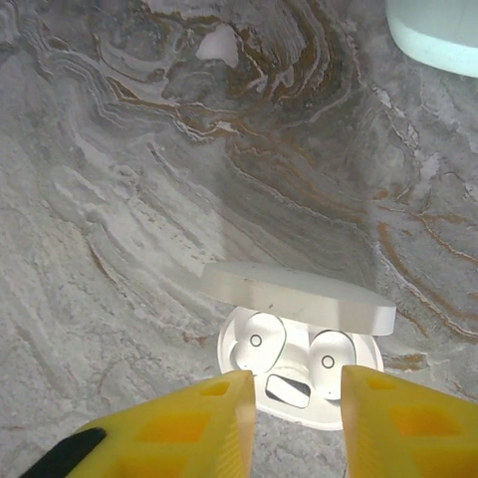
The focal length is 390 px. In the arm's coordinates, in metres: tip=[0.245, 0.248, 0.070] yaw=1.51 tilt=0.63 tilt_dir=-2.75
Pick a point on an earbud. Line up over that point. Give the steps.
Earbud: pixel (256, 353)
Going straight down, the gripper lands at: (328, 361)
Offset right in the image ≈ -0.024 m
Offset up in the image ≈ 0.003 m
Image right, in the arm's axes = (cos(yaw), sin(yaw)) = (cos(1.51), sin(1.51)) = (0.061, 0.998)
Image up, in the arm's axes = (-sin(yaw), cos(yaw)) = (-0.998, 0.061)
Move = offset right × image right + offset up × image up = -0.024 × (0.061, 0.998) + 0.003 × (-0.998, 0.061) = (-0.004, -0.024) m
Target = tip + move = (0.245, 0.248) + (-0.004, -0.024) = (0.241, 0.224) m
Distance to move = √((-0.004)² + (-0.024)²) = 0.024 m
Lined up before the move (within 0.02 m)? 0.024 ≥ 0.02, so no
